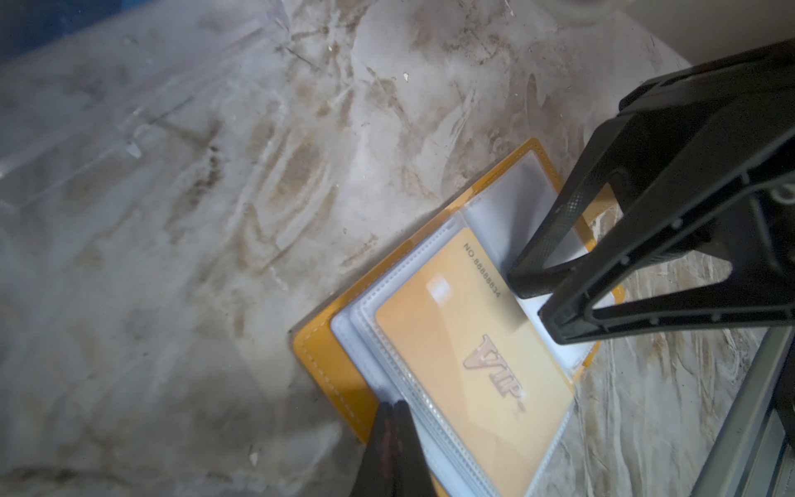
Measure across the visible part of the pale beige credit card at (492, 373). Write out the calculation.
True span: about 9.3 cm
Edge pixels: (419, 270), (547, 449)
Span in pixels = sqrt((547 - 419)^2 + (449 - 270)^2) = 220 px
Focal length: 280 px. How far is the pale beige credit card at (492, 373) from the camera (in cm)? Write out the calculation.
Distance = focal length * true span / span in pixels = 280 * 9.3 / 220 = 11.8 cm
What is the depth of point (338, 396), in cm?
9.5
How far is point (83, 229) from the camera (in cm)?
7.7
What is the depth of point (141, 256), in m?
0.081
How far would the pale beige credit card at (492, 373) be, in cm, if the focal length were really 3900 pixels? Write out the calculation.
Distance = focal length * true span / span in pixels = 3900 * 9.3 / 220 = 164.9 cm
